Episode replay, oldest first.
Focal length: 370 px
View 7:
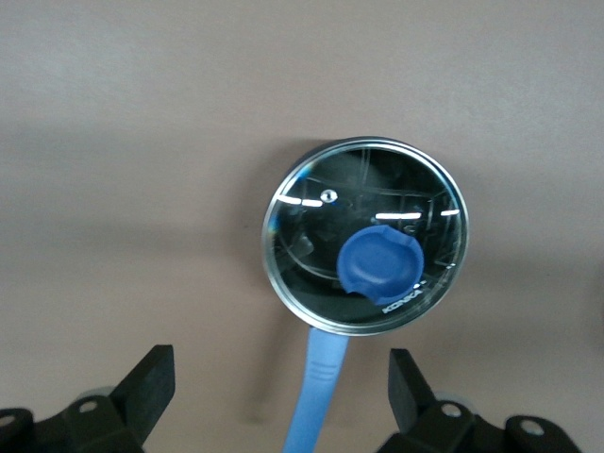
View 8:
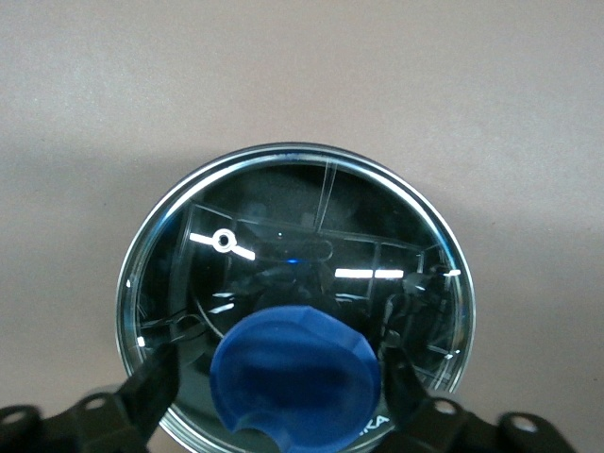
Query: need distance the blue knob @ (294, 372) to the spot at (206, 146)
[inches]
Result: 6.6
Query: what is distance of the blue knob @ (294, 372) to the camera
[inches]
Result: 5.1
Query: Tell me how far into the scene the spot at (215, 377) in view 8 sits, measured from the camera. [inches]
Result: 5.0
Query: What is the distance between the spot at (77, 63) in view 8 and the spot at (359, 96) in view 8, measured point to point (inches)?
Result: 7.2
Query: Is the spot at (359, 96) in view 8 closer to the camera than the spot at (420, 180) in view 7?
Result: Yes.
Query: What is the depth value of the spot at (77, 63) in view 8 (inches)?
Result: 9.2
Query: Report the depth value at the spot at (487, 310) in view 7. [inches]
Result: 16.7
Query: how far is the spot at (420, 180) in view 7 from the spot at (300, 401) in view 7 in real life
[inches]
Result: 9.0
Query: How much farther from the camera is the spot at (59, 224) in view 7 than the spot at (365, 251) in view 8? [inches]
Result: 7.0
